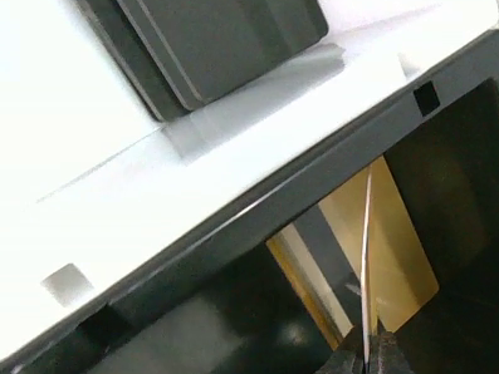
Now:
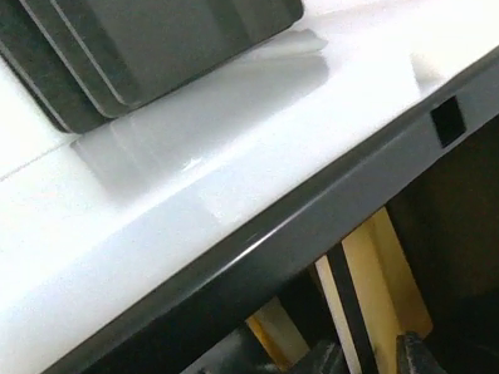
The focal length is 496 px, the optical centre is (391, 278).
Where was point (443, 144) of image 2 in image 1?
[422, 114]
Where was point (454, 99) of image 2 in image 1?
[430, 83]
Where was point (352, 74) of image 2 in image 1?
[359, 66]
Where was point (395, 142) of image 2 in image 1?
[388, 111]
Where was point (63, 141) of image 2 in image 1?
[158, 127]
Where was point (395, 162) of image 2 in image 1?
[389, 124]
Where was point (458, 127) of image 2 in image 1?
[434, 102]
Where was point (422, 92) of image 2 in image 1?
[408, 79]
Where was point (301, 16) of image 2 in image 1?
[326, 33]
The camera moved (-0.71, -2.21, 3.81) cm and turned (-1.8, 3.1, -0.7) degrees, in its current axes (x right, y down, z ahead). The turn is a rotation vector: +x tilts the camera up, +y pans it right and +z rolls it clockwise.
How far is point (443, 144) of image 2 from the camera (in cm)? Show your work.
Same point in image 1: (422, 114)
Lens distortion: small
Without the rotation = (422, 114) rotated by (1.8, -3.1, 0.7) degrees = (397, 97)
Parallax in y = 97 - 144 = -47 px
Pixels from centre = 97 - 278 = -181 px
Depth = (focal length * move down - pixels from centre * move ahead) / parallax = (496 * (-2.21) - (-181) * 3.81) / (-47) = (-1096.16 - (-689.61)) / (-47) = -406.55 / (-47) = 8.7 cm
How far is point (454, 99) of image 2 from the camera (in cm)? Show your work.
Same point in image 1: (430, 83)
Lens distortion: small
Without the rotation = (430, 83) rotated by (1.8, -3.1, 0.7) degrees = (406, 66)
Parallax in x = 406 - 454 = -48 px
Pixels from centre = 406 - 391 = 15 px
Depth = (focal length * move right - pixels from centre * move ahead) / parallax = (496 * (-0.71) - 15 * 3.81) / (-48) = (-352.16 - 57.15) / (-48) = -409.31 / (-48) = 8.5 cm
